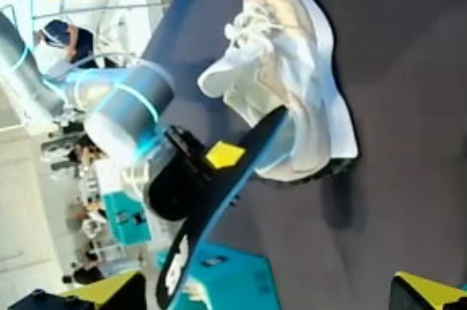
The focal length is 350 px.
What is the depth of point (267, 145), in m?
0.340
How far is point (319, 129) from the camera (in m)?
0.393
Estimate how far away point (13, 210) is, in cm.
560.5
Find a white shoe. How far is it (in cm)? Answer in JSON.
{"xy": [277, 60], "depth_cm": 37.9}
